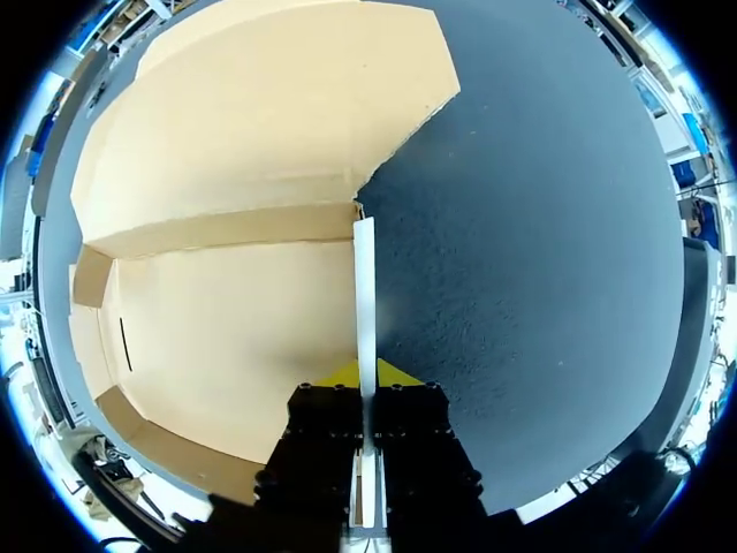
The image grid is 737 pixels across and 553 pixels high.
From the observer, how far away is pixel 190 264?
0.331ft

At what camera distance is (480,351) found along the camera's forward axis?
0.106 m

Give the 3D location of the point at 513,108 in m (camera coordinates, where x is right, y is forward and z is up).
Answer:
(0.086, 0.102, 0.102)

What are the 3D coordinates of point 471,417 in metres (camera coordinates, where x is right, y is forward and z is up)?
(0.054, 0.107, -0.076)

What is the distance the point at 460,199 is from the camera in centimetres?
10.4

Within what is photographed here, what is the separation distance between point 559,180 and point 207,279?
0.201 meters

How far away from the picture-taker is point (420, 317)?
0.348 feet

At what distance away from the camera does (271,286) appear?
102 millimetres

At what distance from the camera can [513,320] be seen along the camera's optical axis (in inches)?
4.14

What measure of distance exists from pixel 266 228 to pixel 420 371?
0.096m

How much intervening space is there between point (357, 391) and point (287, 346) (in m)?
0.044

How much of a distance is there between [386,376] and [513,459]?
0.420 feet

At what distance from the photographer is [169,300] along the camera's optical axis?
0.103m

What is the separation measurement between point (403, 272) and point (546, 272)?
0.079 m

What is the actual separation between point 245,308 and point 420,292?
8.1cm

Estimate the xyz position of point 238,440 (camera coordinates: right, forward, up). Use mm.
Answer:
(-82, 108, -101)

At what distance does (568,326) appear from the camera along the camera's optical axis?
0.105 metres

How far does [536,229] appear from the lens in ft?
0.340
